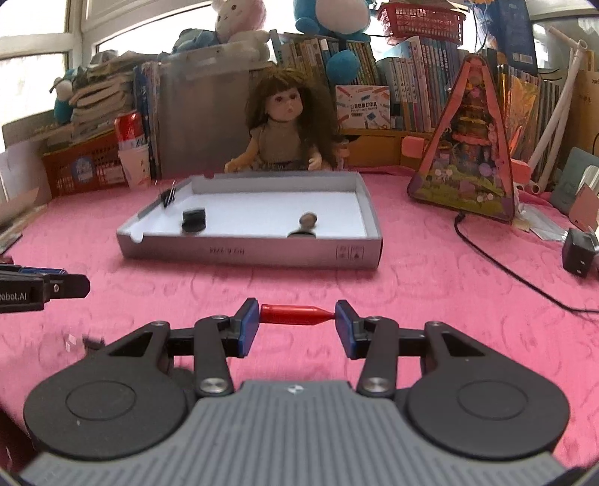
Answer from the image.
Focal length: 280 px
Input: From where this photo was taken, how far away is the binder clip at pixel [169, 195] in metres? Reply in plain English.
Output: Roughly 0.403 metres from the viewpoint.
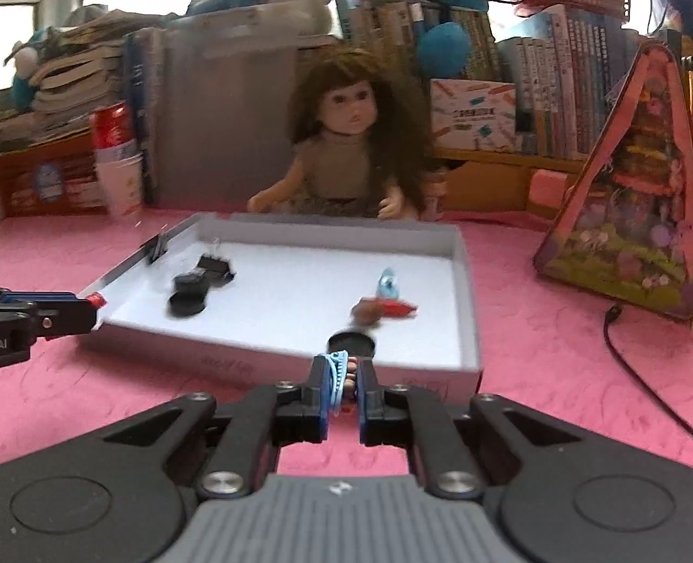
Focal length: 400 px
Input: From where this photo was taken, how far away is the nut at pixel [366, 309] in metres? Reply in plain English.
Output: Roughly 0.308 metres from the viewpoint.
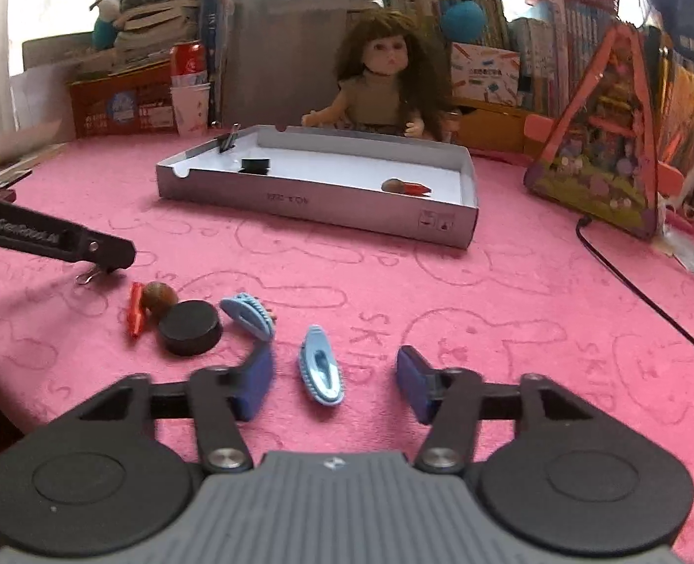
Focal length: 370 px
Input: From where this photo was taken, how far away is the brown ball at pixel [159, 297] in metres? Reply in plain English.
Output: Roughly 0.183 metres from the viewpoint.
